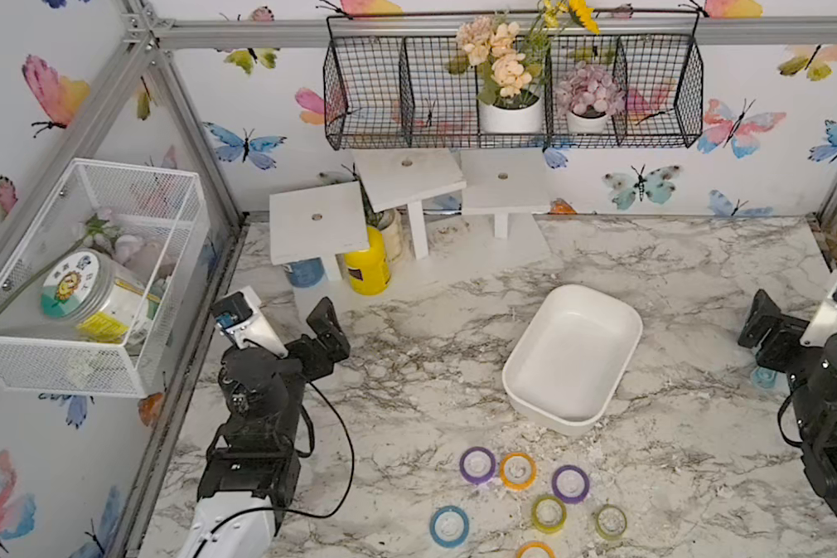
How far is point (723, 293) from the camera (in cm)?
112.4
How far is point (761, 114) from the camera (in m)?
1.103
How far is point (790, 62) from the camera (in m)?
1.023
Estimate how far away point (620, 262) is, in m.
1.170
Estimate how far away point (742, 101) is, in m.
1.082
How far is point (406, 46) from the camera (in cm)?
95.4
